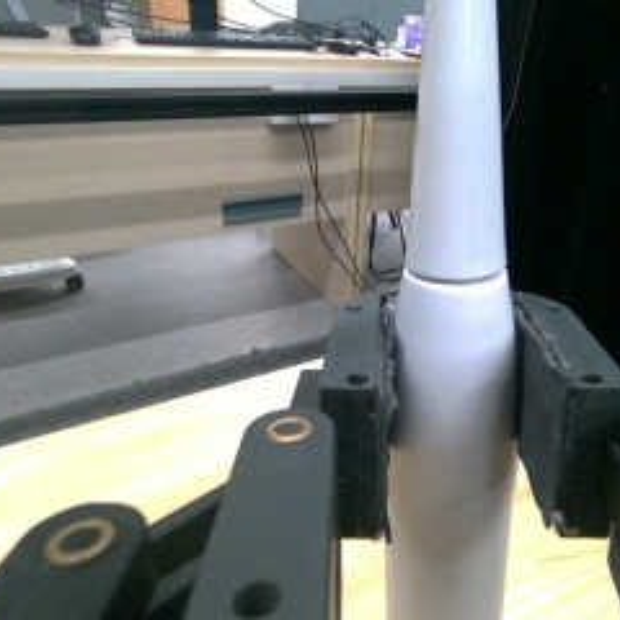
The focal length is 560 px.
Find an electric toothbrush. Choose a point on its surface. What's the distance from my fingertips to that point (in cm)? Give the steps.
Where the fingertips would meet: pixel (440, 320), depth ≈ 11.2 cm
Electric toothbrush: pixel (458, 350), depth ≈ 9.1 cm
Forward = object depth − fingertip depth = 9.1 − 11.2 = -2.1 cm
Right of the fingertips ≈ 0.1 cm
Down from the fingertips ≈ 0.5 cm
Distance = √(forward² + right² + down²) = √((-2.1)² + 0.1² + 0.5²) = 2.2 cm
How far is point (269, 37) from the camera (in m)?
1.462
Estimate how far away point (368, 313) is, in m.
0.101
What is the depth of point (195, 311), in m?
1.707
